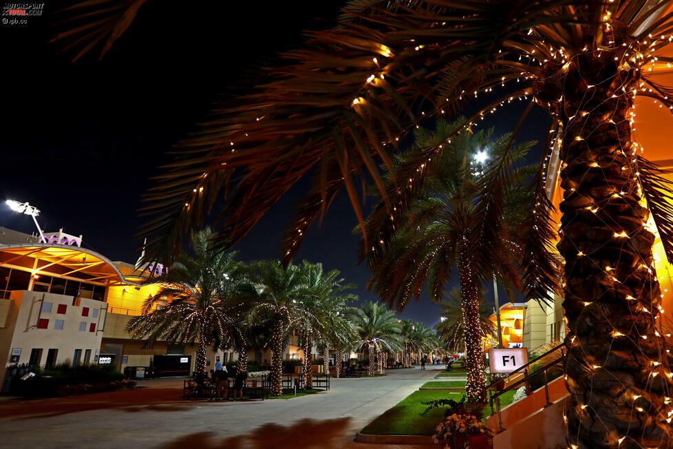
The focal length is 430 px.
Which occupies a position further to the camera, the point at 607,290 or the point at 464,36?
the point at 607,290

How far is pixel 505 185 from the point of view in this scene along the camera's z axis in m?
8.05

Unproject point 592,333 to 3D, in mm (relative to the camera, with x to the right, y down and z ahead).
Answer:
(2102, 895, 3533)

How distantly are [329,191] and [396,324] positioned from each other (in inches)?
1966

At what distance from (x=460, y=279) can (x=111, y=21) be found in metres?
13.0

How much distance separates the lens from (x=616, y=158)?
3.85 m

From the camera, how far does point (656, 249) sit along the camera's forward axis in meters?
12.9

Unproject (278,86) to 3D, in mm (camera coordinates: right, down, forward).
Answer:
(-296, -703, 2195)

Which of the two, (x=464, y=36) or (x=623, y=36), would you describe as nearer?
(x=464, y=36)

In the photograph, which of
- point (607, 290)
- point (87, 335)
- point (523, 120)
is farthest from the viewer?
point (87, 335)

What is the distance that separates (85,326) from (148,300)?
8984mm

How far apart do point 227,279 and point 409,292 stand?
12668 millimetres

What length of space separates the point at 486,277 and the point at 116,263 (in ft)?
132

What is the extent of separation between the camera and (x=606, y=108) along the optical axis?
156 inches

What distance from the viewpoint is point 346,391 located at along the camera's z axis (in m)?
25.8

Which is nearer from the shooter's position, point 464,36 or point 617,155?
point 464,36

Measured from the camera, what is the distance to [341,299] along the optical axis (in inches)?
1305

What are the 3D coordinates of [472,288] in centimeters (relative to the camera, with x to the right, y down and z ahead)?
(429, 201, 1360)

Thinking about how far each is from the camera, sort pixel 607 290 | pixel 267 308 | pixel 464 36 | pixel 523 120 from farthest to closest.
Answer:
pixel 267 308 → pixel 523 120 → pixel 607 290 → pixel 464 36

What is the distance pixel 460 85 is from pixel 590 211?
358 cm

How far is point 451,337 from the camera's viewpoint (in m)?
51.6

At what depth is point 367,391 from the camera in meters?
25.5

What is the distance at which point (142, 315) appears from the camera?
27.7 metres
